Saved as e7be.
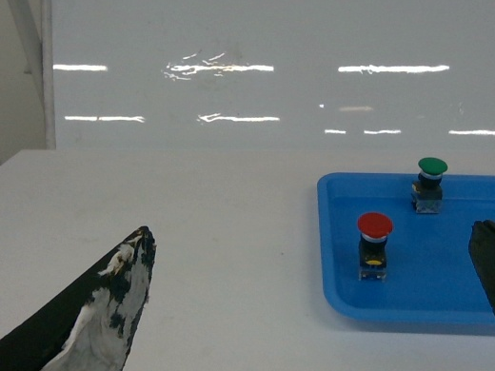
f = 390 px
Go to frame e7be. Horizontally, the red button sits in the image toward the right.
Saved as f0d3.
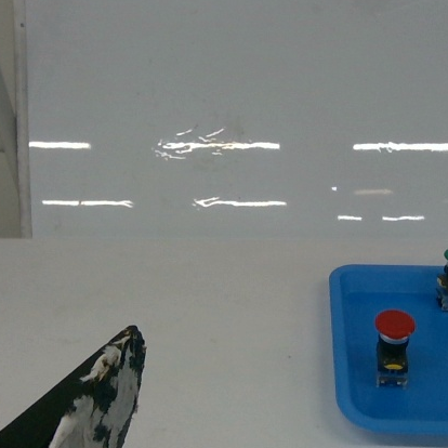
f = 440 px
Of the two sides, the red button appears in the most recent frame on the right.
